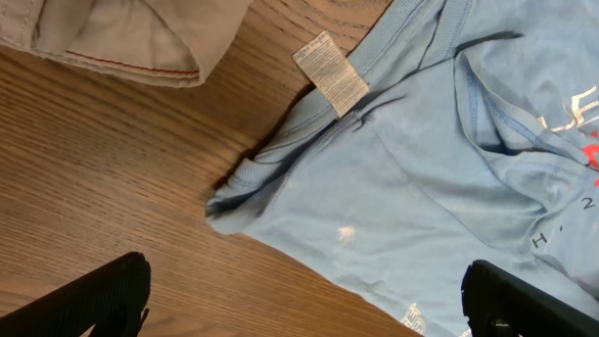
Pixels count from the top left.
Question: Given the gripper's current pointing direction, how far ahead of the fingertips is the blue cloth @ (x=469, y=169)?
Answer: about 15 centimeters

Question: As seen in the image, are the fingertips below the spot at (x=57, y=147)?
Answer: yes

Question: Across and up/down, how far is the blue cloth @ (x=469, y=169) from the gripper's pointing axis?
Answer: right 12 centimeters, down 5 centimeters

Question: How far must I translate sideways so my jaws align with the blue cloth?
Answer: right 12 centimeters

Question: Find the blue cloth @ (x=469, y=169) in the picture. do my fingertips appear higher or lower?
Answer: lower

